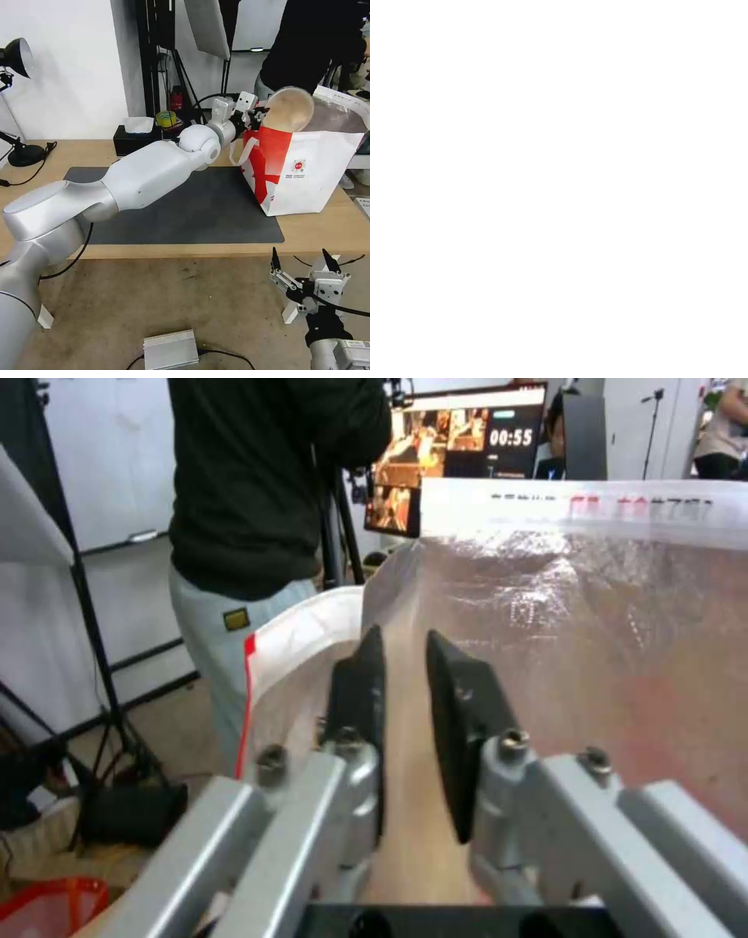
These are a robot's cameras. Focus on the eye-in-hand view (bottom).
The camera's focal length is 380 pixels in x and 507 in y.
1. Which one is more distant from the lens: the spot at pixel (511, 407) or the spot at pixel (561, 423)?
the spot at pixel (561, 423)
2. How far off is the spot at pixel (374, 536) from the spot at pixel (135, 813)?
1.33 metres
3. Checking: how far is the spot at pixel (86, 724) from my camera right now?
2.22 metres
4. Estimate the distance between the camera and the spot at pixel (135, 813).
1.56 metres
